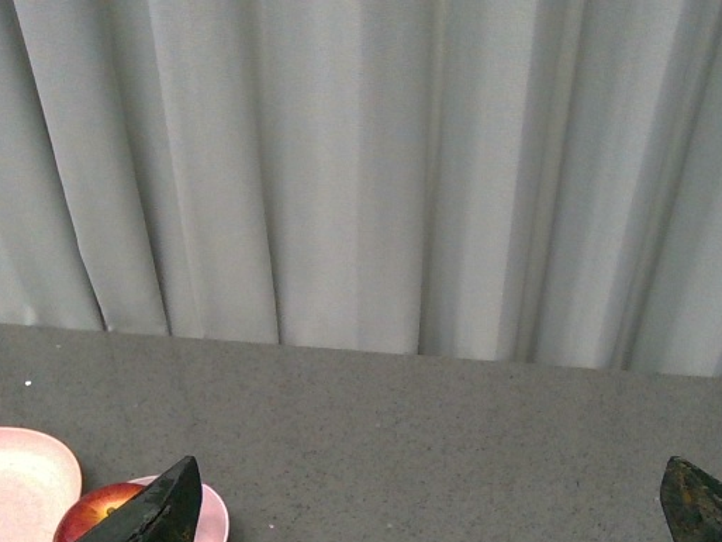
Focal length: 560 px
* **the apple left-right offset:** left 20.9 centimetres
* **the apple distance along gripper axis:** 18.0 centimetres
